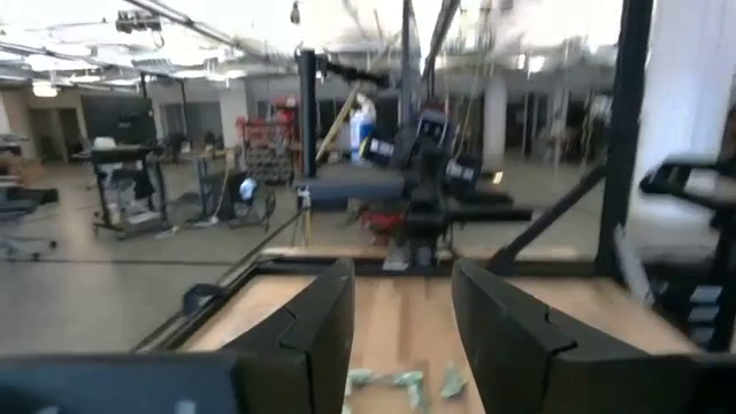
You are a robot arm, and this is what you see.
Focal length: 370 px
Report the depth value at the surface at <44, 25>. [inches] 170.7 inches.
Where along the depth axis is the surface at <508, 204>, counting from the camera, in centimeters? 115.7 centimeters.
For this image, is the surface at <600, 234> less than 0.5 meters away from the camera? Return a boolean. False
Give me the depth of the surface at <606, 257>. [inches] 30.4 inches.
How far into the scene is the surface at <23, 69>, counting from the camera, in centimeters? 443.0 centimeters.
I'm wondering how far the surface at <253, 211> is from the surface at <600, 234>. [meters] 3.697 meters.
